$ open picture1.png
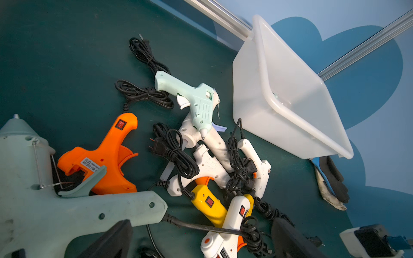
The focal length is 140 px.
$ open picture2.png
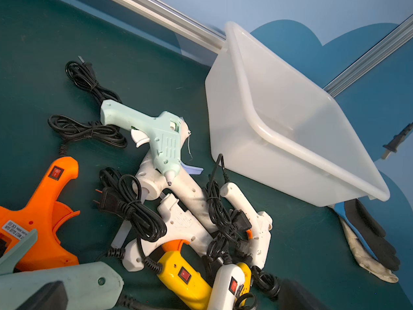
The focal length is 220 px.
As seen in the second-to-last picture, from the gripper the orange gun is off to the left.
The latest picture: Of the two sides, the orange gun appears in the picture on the left.
